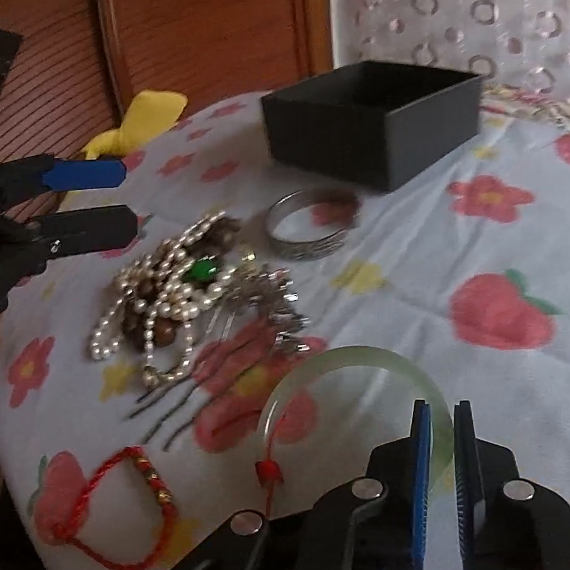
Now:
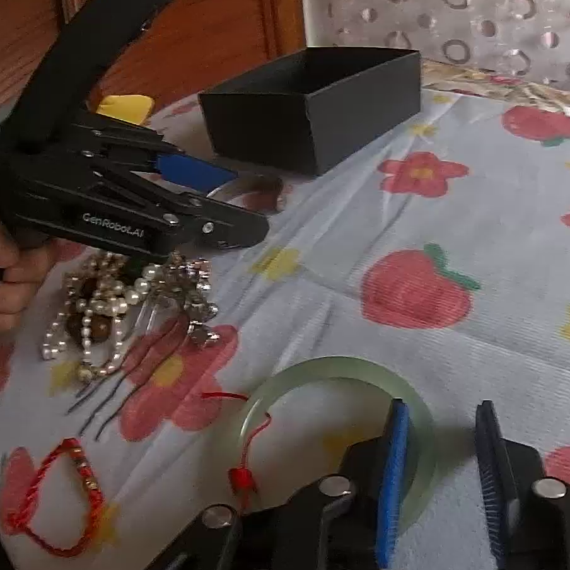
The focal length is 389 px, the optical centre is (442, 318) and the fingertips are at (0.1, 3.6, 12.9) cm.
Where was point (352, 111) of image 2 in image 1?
[424, 131]
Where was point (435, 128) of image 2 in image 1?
[496, 152]
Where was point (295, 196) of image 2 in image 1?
[367, 210]
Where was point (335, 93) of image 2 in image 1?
[412, 112]
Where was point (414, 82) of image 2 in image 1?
[475, 105]
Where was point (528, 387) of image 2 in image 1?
out of view
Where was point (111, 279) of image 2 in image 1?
[178, 281]
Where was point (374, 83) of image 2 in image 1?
[445, 105]
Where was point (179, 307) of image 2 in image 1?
[260, 316]
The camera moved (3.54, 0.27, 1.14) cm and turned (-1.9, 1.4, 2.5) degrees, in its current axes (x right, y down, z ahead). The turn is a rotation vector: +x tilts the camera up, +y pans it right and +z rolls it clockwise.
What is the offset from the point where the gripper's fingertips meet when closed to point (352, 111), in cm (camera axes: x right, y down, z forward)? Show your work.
Same point in image 1: (424, 131)
Lens distortion: too large to triangulate
Estimated depth ≈ 22.3 cm
Right of the camera ≈ -5.9 cm
Down from the camera ≈ -13.4 cm
From the fingertips = (right, down, depth) − fingertips = (-5.9, -13.4, 22.3) − (0.1, 3.6, 12.9) = (-6.0, -17.0, 9.4) cm
Is that point where the fingertips would close? no
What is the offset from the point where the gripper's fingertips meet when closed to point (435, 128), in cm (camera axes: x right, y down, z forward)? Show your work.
Same point in image 1: (496, 152)
Lens distortion: too large to triangulate
Estimated depth ≈ 27.8 cm
Right of the camera ≈ -0.5 cm
Down from the camera ≈ -14.8 cm
From the fingertips = (right, down, depth) − fingertips = (-0.5, -14.8, 27.8) − (0.1, 3.6, 12.9) = (-0.6, -18.4, 14.9) cm
Is that point where the fingertips would close? no
